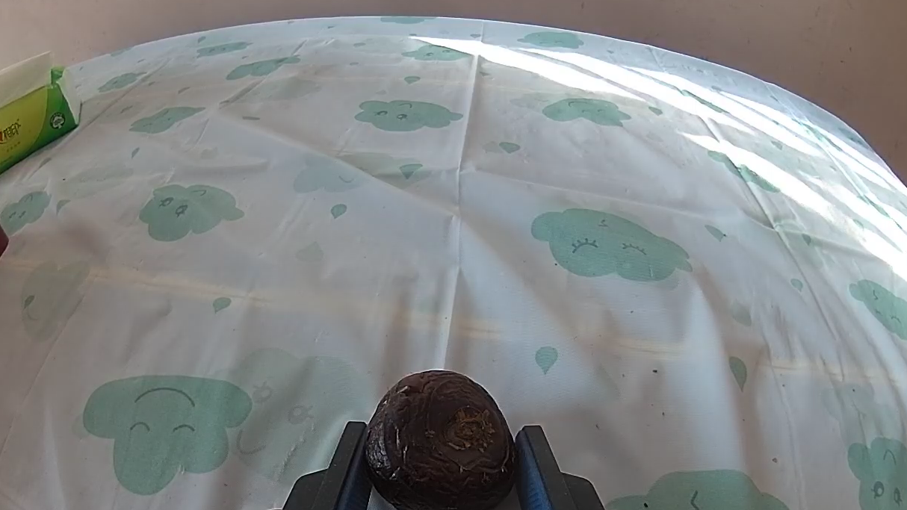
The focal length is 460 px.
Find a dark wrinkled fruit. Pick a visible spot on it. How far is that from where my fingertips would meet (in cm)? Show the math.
Where the fingertips would meet: at (444, 444), depth ≈ 12.9 cm
Dark wrinkled fruit: at (441, 446), depth ≈ 10.3 cm
Ahead = object depth − fingertip depth = 10.3 − 12.9 = -2.6 cm
Right of the fingertips ≈ -0.1 cm
Down from the fingertips ≈ -0.7 cm
Straight-line distance = √(ahead² + right² + down²) = √((-2.6)² + (-0.1)² + (-0.7)²) = 2.7 cm
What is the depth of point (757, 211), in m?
0.213
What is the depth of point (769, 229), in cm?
20.3
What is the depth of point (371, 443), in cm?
10.7
